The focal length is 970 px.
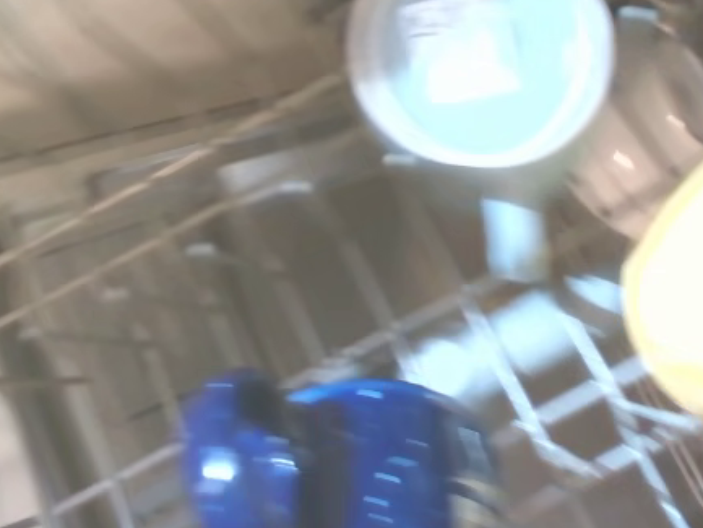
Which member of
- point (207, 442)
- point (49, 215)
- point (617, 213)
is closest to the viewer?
point (207, 442)

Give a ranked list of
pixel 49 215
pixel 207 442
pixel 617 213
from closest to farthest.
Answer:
pixel 207 442
pixel 617 213
pixel 49 215

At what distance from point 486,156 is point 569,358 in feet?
0.39

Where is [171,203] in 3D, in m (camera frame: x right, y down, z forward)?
(-0.104, -0.035, 0.575)

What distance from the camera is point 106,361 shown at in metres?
0.52

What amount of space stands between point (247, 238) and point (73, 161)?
0.11 meters

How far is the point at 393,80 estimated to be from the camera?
31.0 centimetres

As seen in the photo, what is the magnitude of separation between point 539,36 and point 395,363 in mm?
153

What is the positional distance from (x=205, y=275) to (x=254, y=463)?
30.2 centimetres

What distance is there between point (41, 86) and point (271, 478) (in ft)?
1.33

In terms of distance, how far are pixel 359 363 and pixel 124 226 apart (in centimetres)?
20.8

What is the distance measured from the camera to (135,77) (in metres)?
0.64

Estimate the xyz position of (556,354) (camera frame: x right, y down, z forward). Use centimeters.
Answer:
(8.2, 3.6, 38.4)

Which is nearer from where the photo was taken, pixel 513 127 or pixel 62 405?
pixel 513 127

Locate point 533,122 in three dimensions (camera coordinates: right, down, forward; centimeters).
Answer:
(5.7, -4.5, 30.4)

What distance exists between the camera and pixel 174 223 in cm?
57.2

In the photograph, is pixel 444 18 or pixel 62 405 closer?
pixel 444 18

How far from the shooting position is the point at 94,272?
0.54 meters

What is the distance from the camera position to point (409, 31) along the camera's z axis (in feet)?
1.02

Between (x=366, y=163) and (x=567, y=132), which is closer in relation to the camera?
(x=567, y=132)

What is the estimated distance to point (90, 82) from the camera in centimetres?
62.5

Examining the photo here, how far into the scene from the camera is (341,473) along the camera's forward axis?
0.29 m

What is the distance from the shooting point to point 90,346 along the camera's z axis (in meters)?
0.52
